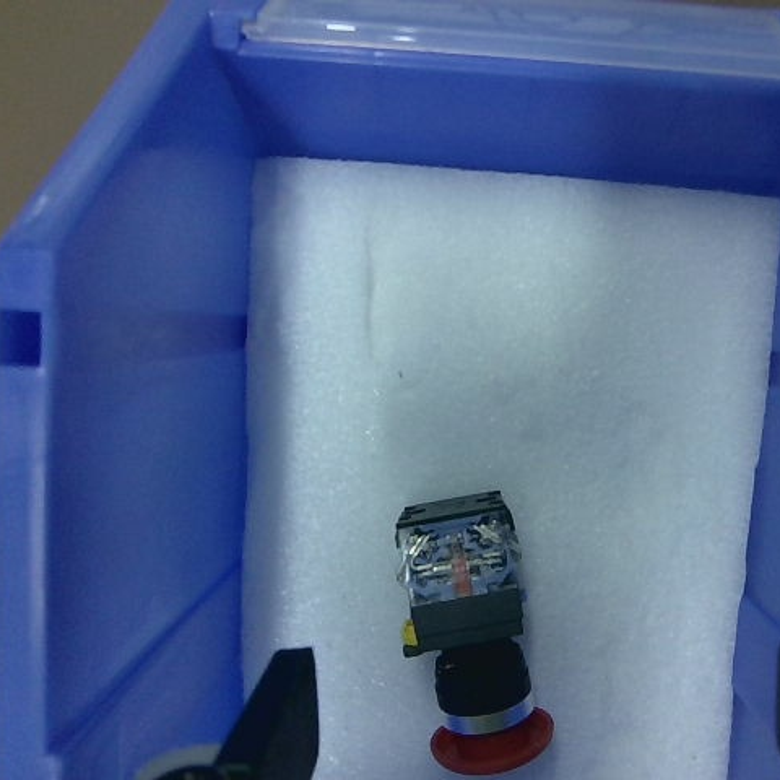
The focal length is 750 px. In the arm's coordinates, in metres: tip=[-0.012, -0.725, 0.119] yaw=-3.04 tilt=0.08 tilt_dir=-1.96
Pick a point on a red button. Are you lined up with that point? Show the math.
Red button: pixel (465, 624)
Spot straight below the gripper: (519, 584)
Error right in the image: about -0.015 m
Error up in the image: about -0.012 m
Image right, in the arm's axes = (cos(yaw), sin(yaw)) = (cos(-3.04), sin(-3.04)) = (-0.995, -0.101)
Image up, in the arm's axes = (-sin(yaw), cos(yaw)) = (0.101, -0.995)
Move = error right * image right + error up * image up = -0.015 * (-0.995, -0.101) + (-0.012) * (0.101, -0.995) = (0.014, 0.013) m
New position = tip + move = (-0.012, -0.725) + (0.014, 0.013) = (0.002, -0.712) m
Distance to move = sqrt(0.014^2 + 0.013^2) = 0.019 m
Lined up (within 0.02 m)? 0.019 < 0.02, so yes
